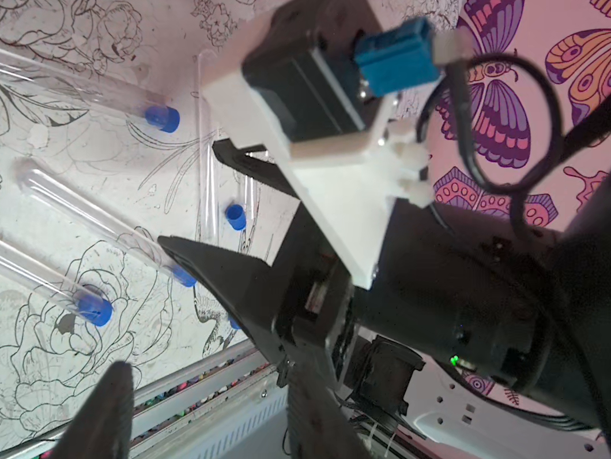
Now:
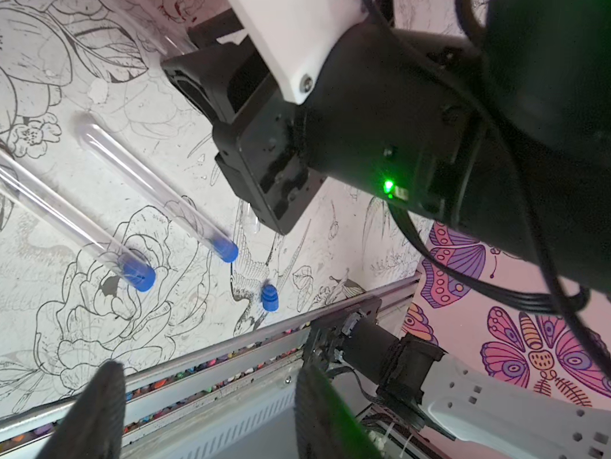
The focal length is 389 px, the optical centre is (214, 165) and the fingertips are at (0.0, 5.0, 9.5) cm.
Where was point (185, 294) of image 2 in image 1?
[148, 322]
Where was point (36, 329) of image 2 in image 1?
out of view
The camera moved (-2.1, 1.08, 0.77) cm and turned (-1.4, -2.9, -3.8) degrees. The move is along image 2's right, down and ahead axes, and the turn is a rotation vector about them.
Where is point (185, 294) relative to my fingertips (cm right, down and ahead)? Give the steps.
Match in image 1: (148, 322)
Lens distortion: small
Without the rotation = (148, 322) rotated by (1.4, 2.9, 3.8) degrees = (159, 306)
Disparity in x = 159 − 185 = -26 px
Pixels from centre = 159 − 214 = -55 px
Depth = (focal length × move right − pixels from centre × move ahead) / disparity = (389 × (-2.1) − (-55) × 0.77) / (-26) = (-816.9 − (-42.35)) / (-26) = -774.55 / (-26) = 29.8 cm
Right of the camera ≈ -2.2 cm
Down from the camera ≈ 9.2 cm
Offset = (right, down, depth) − fingertips = (-2.2, 9.2, 29.8) − (0.0, 5.0, 9.5) = (-2.2, 4.2, 20.3) cm
Would closing now pinch that exact spot? no
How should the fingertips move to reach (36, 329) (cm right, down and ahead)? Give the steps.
Match in image 1: out of view, so can't triangulate
Depth by eye ≈ 21.6 cm
Right of the camera ≈ -9.9 cm
Down from the camera ≈ 8.5 cm
Offset = (right, down, depth) − fingertips = (-9.9, 8.5, 21.6) − (0.0, 5.0, 9.5) = (-9.9, 3.5, 12.1) cm
Would closing now pinch that exact spot? no
